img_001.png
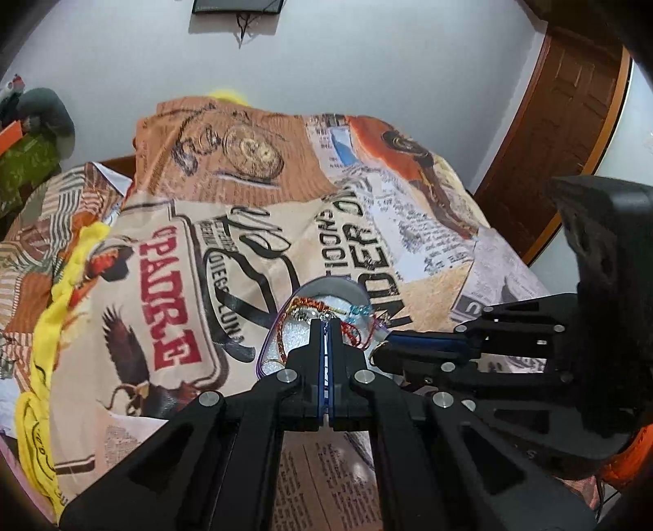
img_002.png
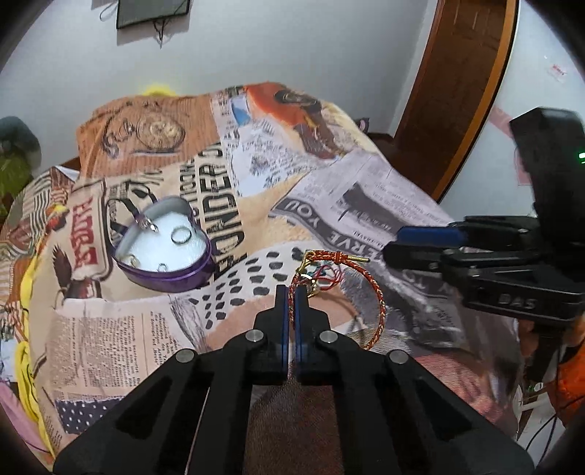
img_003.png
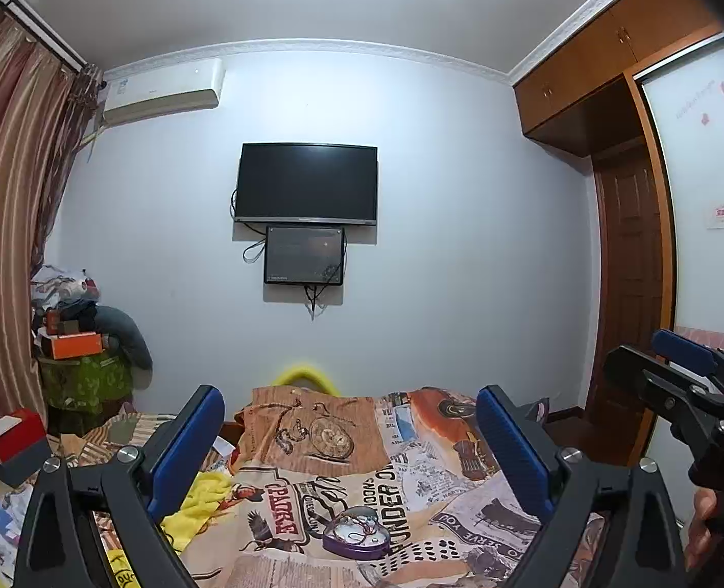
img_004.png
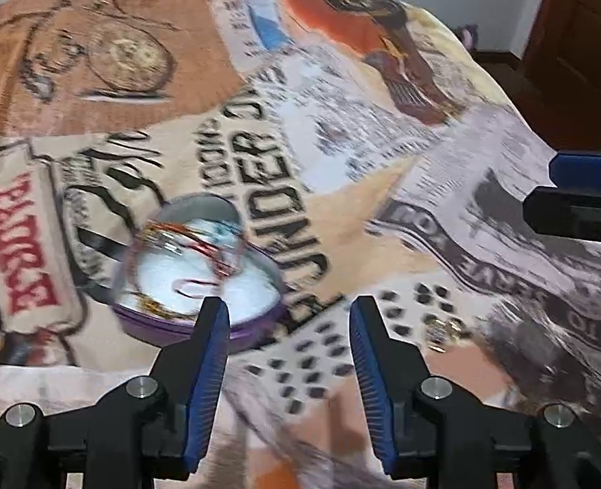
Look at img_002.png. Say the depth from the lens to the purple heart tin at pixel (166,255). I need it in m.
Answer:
0.192 metres
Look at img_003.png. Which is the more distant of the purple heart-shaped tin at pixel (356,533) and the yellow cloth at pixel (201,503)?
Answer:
the yellow cloth
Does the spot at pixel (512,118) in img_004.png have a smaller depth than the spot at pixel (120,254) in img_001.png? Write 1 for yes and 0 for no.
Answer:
0
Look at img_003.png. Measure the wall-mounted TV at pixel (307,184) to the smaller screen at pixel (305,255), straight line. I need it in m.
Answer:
0.377 metres
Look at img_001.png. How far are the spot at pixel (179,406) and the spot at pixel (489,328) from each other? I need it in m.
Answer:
0.195 metres
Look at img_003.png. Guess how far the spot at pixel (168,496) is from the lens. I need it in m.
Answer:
0.065 metres
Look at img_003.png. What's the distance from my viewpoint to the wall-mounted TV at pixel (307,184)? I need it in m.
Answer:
1.538 metres
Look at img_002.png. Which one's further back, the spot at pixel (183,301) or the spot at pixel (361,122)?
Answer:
the spot at pixel (361,122)
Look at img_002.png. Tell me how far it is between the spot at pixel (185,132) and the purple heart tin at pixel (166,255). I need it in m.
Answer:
0.429 metres
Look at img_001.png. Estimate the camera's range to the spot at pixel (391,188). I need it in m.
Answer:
0.380 metres
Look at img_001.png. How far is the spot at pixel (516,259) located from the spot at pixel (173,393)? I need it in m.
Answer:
0.494 metres
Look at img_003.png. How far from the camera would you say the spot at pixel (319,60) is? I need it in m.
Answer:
1.588 metres
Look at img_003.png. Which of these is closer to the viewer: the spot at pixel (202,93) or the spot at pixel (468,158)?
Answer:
the spot at pixel (202,93)
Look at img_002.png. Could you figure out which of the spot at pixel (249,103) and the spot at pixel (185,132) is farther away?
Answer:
the spot at pixel (249,103)
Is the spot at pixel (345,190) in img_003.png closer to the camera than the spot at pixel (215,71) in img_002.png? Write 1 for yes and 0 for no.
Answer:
0
